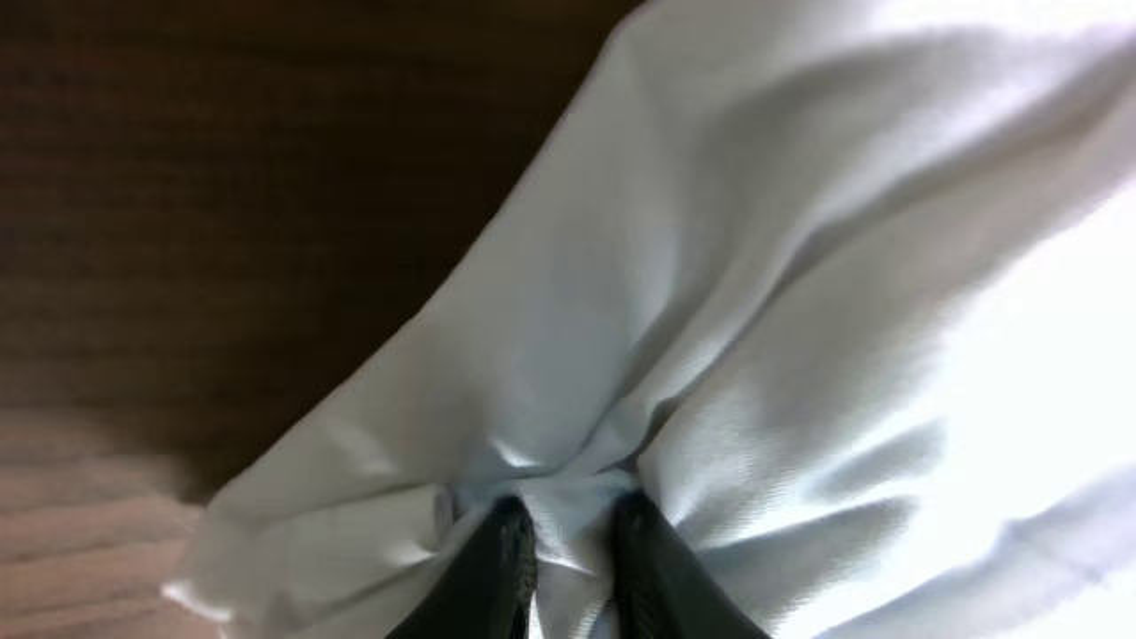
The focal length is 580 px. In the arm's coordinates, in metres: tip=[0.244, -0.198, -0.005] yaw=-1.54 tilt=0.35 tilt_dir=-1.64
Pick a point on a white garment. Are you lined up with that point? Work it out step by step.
White garment: at (778, 316)
Where the gripper would land: (568, 523)
Error right in the image ≈ 0.038 m
Error up in the image ≈ 0.030 m
Image right, in the arm's axes = (cos(yaw), sin(yaw)) = (cos(-1.54), sin(-1.54)) = (0.031, -1.000)
Image up, in the arm's axes = (-sin(yaw), cos(yaw)) = (1.000, 0.031)
Move = error right · image right + error up · image up = 0.038 · (0.031, -1.000) + 0.030 · (1.000, 0.031) = (0.031, -0.037) m
New position = tip + move = (0.244, -0.198) + (0.031, -0.037) = (0.275, -0.235) m
Distance to move = √(0.031² + (-0.037)²) = 0.048 m
Lined up (within 0.02 m)? 0.048 ≥ 0.02, so no
